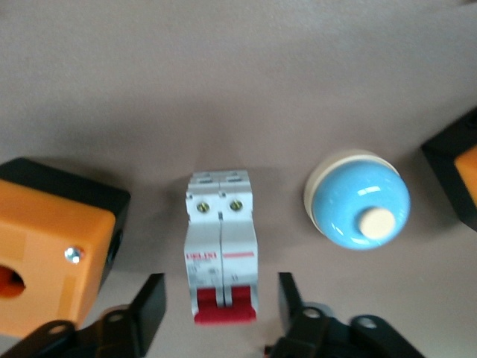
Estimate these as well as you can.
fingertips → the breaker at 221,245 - 35 millimetres
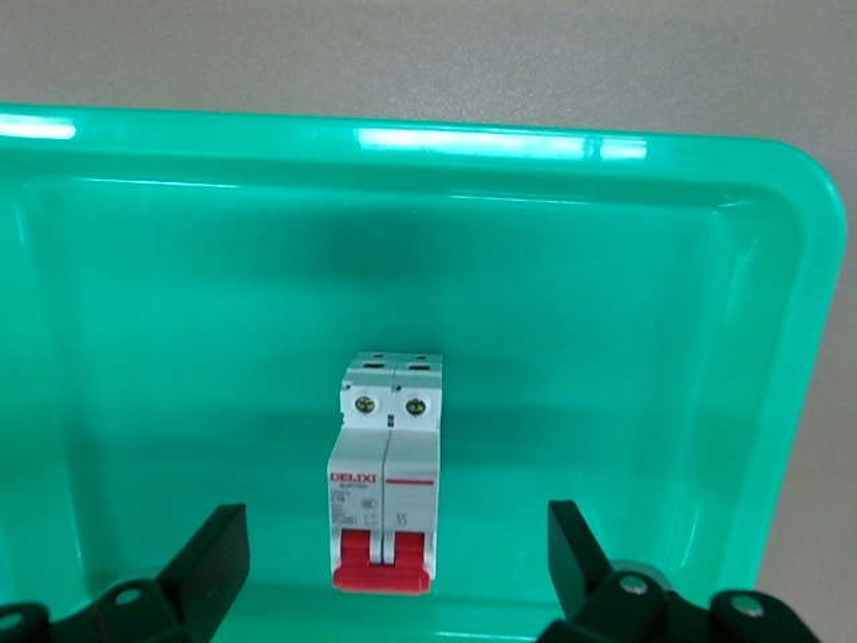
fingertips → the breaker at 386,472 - 13 millimetres
